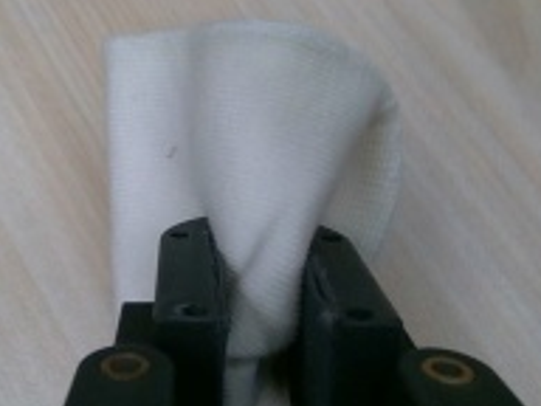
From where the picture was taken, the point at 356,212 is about 4.4 inches away.
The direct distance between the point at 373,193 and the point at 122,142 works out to 2.0 inches.
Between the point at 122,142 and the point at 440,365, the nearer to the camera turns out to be the point at 440,365.
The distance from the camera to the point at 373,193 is 4.4 inches.
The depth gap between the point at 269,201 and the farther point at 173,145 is 0.8 inches.
